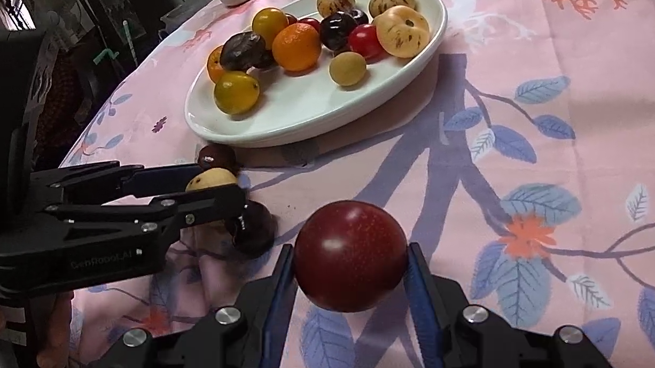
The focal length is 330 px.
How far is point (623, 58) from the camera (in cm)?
17.8
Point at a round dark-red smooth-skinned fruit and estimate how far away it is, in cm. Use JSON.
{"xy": [350, 249], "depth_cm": 10.0}
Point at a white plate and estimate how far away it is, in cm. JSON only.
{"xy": [305, 106], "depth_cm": 25.6}
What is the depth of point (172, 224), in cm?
13.1
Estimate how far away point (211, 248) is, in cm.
19.6
